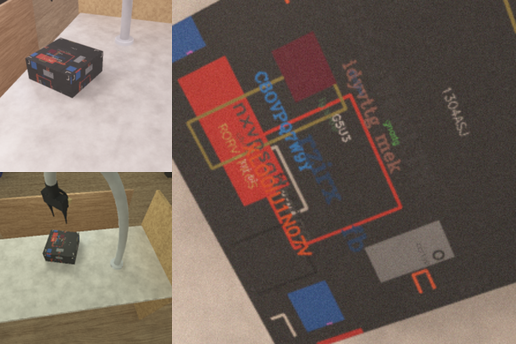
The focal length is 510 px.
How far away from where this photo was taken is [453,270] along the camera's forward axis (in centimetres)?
29.6

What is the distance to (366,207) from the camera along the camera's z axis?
0.290m

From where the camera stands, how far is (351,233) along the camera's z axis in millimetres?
296

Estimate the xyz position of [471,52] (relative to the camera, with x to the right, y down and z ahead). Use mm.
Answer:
(65, -61, 261)

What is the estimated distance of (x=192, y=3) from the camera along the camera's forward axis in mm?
361

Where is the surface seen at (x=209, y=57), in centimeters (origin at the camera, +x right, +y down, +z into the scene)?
(-7.3, -6.2, 27.6)

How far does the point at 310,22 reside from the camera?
265 millimetres

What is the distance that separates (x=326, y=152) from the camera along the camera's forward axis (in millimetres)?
284

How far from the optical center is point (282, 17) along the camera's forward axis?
26.6cm

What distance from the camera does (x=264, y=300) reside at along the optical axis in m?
0.314

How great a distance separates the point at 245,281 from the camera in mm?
312

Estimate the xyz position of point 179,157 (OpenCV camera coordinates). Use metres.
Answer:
(-0.096, -0.008, 0.294)
